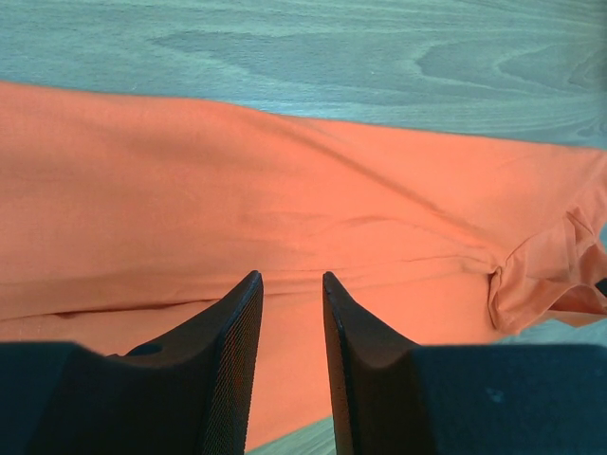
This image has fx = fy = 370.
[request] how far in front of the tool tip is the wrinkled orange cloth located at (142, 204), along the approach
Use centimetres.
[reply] 5.0 cm
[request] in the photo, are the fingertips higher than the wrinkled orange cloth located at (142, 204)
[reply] No
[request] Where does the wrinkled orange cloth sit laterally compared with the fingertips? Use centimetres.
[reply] Left 7.7 cm
